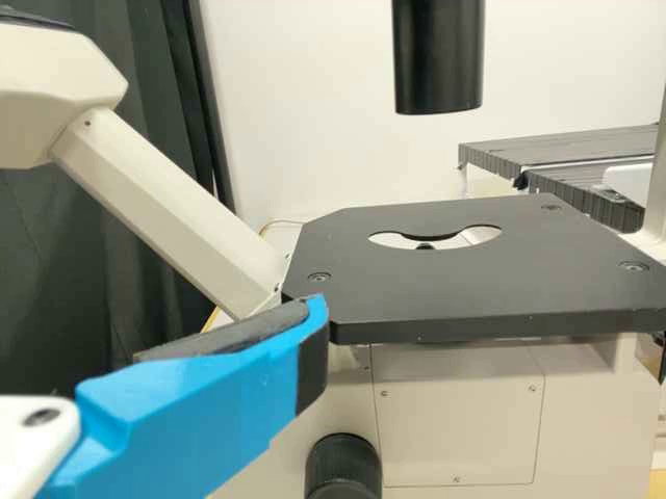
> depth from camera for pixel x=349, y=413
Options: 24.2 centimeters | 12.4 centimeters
24.2 centimeters
